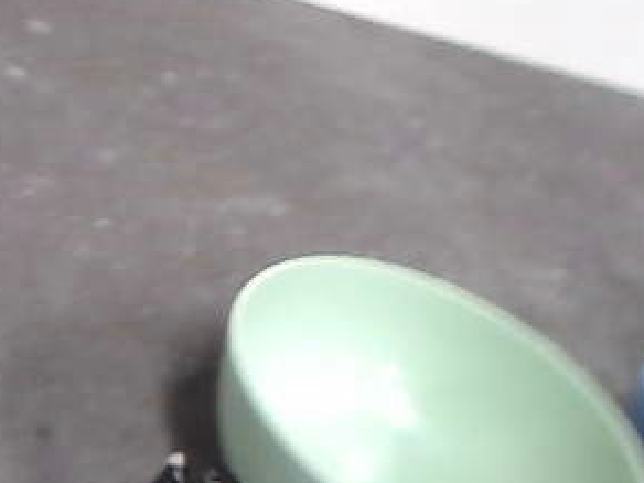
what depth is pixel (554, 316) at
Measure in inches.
Approximately 20.6 inches.
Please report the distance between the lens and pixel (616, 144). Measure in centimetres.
Approximately 82.7 centimetres.
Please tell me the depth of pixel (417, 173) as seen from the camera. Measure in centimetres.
Approximately 61.3 centimetres.
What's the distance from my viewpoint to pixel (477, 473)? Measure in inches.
Approximately 13.9 inches.
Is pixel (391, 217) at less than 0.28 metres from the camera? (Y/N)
N.
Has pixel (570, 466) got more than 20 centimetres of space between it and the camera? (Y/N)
Y.
